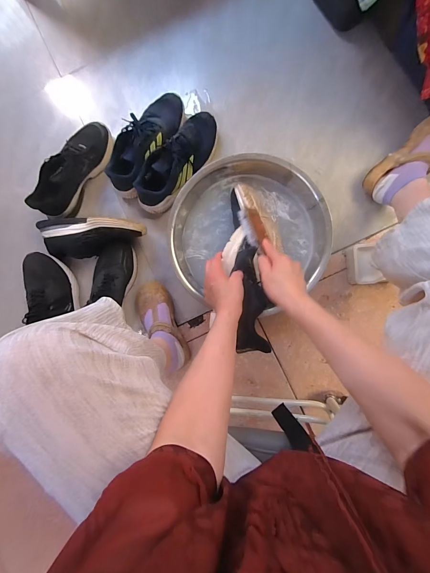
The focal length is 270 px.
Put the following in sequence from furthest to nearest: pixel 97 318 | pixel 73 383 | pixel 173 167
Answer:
pixel 173 167
pixel 97 318
pixel 73 383

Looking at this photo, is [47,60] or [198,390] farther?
[47,60]

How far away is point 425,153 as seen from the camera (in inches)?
24.65

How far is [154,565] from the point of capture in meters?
0.18

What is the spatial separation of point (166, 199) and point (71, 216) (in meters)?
0.28

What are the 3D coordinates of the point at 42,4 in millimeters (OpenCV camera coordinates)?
(-544, -893, 859)

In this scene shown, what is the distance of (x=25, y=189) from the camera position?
815 millimetres

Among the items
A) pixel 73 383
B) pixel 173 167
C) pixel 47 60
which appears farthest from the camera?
pixel 47 60

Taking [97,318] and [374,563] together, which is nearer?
[374,563]

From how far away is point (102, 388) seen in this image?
0.992 feet

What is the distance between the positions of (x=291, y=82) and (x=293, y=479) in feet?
2.96

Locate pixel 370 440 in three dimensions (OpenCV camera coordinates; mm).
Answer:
(211, 209, 367)

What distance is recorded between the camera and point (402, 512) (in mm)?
193

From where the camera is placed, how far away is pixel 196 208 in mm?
708

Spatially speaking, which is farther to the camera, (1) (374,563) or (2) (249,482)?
(2) (249,482)

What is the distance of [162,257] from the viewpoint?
773 mm

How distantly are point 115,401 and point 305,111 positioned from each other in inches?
32.87

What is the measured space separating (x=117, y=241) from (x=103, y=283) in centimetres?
11.7

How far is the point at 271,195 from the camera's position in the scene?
2.252ft

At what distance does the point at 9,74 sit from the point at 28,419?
3.548ft

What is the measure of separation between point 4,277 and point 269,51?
1.00 meters

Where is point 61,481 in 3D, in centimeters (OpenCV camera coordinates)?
(-15.3, 19.5, 27.1)

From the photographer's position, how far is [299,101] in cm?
74.5
